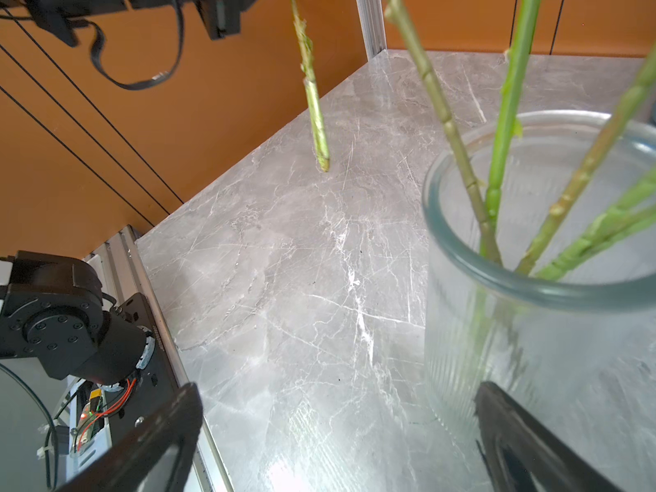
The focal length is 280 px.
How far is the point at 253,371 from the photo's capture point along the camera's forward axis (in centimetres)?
29.3

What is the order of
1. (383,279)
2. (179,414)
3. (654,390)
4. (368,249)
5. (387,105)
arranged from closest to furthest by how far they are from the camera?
(179,414)
(654,390)
(383,279)
(368,249)
(387,105)

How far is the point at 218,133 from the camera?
593 mm

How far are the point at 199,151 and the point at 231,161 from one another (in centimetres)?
6.9

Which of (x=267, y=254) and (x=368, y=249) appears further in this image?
(x=267, y=254)

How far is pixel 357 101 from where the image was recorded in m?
0.567

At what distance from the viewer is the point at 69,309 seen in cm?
25.1

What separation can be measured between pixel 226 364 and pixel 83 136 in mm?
448

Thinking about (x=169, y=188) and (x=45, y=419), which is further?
(x=169, y=188)

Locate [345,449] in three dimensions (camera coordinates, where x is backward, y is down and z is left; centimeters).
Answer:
(-22.7, 15.3, -1.4)

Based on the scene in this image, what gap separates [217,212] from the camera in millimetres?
491

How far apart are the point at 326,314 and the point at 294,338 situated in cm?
4.2

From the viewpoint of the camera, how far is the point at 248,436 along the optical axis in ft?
0.849

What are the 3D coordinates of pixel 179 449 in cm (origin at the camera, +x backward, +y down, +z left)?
(-8.7, 5.7, 4.4)

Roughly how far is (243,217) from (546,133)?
1.394 ft

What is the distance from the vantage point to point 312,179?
17.99 inches

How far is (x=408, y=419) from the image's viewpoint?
0.734ft

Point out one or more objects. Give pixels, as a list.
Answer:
- glass vase [550, 293]
